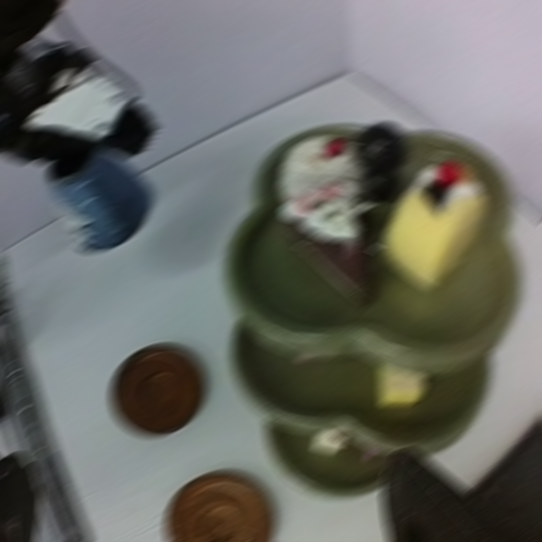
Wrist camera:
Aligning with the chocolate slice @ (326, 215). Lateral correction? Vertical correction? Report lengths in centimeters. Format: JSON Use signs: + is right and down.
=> {"right_cm": 6.4, "down_cm": -0.5}
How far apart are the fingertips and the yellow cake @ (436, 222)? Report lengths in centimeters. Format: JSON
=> {"estimate_cm": 17.8}
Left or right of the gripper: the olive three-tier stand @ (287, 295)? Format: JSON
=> {"estimate": "right"}
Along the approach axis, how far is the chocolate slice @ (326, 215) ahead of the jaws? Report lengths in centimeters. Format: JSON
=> {"estimate_cm": 16.0}
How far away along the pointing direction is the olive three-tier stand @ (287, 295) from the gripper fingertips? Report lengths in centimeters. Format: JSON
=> {"estimate_cm": 15.9}
